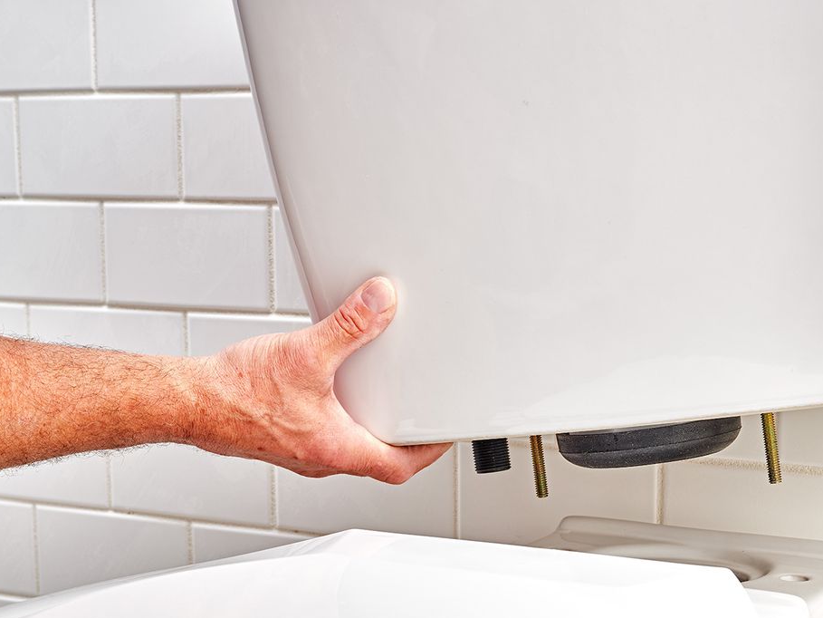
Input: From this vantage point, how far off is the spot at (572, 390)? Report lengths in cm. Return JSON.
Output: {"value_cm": 91.7}
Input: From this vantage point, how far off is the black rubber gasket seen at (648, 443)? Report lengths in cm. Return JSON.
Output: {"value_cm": 100.1}
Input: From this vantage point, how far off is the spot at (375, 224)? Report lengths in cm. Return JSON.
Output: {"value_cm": 93.0}
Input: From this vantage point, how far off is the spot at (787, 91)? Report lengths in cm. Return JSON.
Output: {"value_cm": 86.8}
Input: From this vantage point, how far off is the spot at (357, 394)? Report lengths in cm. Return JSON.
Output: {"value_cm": 95.5}
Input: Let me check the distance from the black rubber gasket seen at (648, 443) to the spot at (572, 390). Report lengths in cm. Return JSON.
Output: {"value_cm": 9.6}
